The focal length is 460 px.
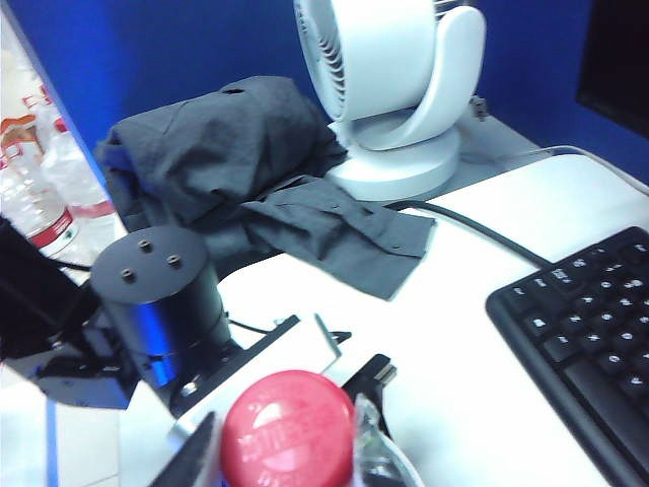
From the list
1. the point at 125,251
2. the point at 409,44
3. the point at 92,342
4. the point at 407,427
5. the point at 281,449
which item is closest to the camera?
the point at 281,449

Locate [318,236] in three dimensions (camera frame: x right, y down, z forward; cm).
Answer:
(-1.1, -0.5, 44.8)

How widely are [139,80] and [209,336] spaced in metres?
0.415

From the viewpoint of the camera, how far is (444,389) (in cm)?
34.7

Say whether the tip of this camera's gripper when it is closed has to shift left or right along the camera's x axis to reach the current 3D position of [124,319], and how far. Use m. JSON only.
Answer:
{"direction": "left", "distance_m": 0.093}

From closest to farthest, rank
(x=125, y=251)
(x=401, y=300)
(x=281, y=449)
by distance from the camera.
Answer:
(x=281, y=449)
(x=125, y=251)
(x=401, y=300)

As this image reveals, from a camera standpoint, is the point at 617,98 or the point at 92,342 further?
the point at 617,98

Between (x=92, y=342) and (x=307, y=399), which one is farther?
(x=92, y=342)

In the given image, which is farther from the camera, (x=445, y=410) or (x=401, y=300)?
(x=401, y=300)

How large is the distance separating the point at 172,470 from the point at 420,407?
0.943 feet

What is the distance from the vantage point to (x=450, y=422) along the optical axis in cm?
32.8

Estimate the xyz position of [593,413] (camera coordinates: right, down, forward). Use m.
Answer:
(0.172, 0.112, 0.303)

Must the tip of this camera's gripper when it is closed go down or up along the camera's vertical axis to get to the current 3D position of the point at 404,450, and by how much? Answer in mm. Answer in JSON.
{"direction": "down", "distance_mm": 107}

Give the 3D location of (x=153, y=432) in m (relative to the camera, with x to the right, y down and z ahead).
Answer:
(-0.138, 0.149, 0.362)

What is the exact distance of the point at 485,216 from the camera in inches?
18.88

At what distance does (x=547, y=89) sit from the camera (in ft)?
1.975

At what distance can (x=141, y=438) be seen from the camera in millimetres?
360

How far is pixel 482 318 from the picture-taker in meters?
0.388

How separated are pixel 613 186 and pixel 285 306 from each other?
366 millimetres

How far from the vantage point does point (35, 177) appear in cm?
96.4

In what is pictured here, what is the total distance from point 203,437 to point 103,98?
0.551m

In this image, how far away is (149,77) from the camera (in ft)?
1.817

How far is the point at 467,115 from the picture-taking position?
74.5cm

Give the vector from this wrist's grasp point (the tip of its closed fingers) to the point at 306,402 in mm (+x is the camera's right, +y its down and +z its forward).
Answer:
(4, -3, 4)

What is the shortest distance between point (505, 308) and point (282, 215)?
0.222 meters

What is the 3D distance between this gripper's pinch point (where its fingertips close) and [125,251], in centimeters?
18.1

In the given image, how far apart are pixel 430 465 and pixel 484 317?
0.132 metres
